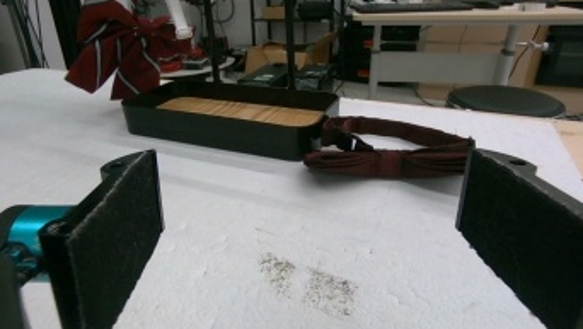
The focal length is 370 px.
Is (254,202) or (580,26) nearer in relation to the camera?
(254,202)

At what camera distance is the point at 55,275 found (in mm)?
60

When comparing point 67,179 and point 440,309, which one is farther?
point 67,179

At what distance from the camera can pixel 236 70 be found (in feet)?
9.957

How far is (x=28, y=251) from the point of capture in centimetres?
6.5

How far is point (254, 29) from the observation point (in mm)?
3078

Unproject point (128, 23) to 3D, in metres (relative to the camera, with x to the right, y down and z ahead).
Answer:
(-0.158, -0.138, 0.347)

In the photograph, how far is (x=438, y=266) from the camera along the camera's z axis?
7.52 inches

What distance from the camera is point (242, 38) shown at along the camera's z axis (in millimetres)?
3276

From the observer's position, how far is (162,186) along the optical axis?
265mm

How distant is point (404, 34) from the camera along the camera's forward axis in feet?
7.900

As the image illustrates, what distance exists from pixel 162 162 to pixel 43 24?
4.953 feet

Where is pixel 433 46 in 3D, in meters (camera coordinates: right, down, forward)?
(0.860, -0.716, 2.274)

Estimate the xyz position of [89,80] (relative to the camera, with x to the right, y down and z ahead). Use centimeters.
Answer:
(-20.2, -8.4, 35.6)

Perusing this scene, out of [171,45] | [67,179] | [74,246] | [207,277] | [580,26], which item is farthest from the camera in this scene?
[580,26]

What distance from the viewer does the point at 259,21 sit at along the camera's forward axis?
2.993m

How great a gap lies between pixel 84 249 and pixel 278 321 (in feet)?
0.380

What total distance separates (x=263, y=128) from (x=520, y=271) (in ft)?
0.747

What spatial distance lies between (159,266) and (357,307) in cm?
10.2

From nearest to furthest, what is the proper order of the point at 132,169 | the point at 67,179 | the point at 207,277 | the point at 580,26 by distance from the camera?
the point at 132,169 < the point at 207,277 < the point at 67,179 < the point at 580,26

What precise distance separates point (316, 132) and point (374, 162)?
0.053 m

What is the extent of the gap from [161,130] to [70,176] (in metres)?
0.087

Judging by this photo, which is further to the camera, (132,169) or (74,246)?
(132,169)
